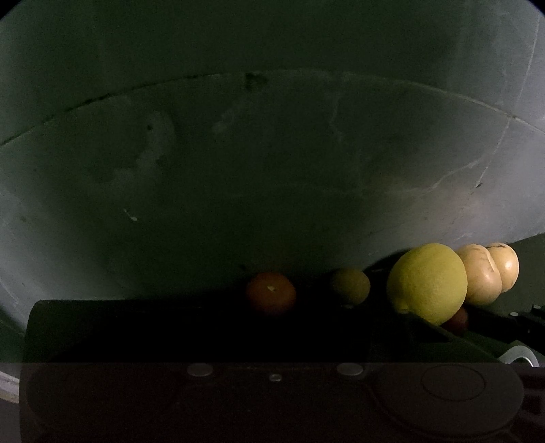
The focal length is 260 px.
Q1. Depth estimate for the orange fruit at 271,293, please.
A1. approximately 12.0 centimeters

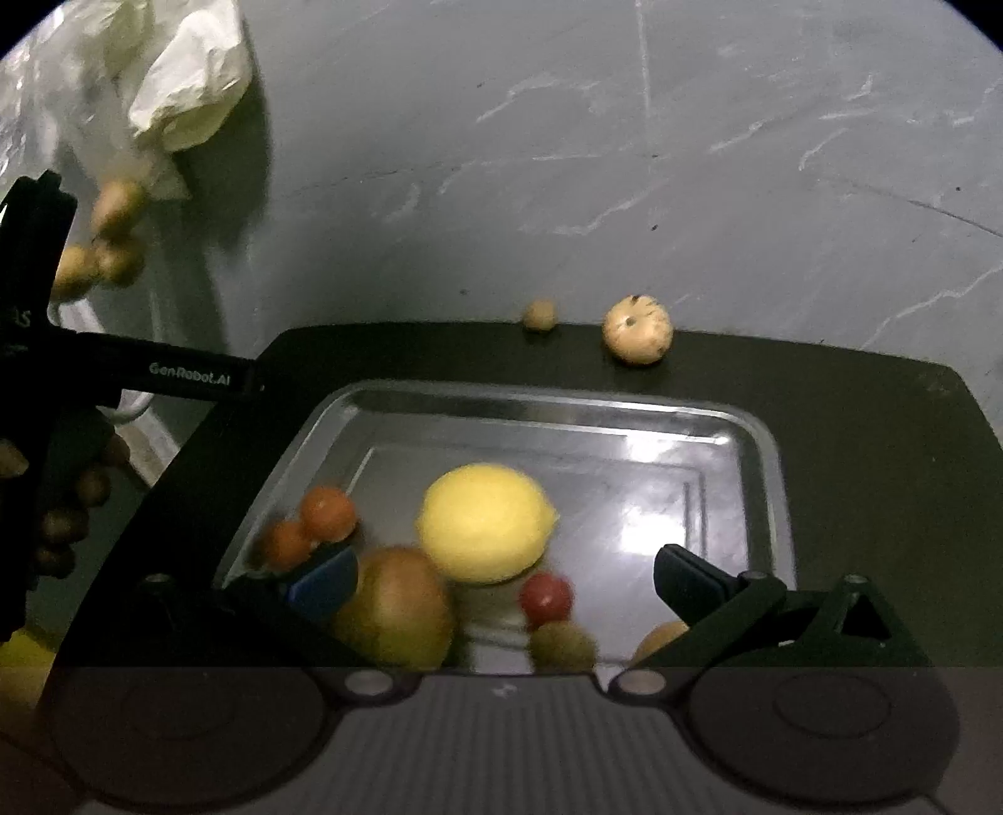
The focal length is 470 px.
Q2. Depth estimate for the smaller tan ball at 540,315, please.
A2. approximately 35.6 centimeters

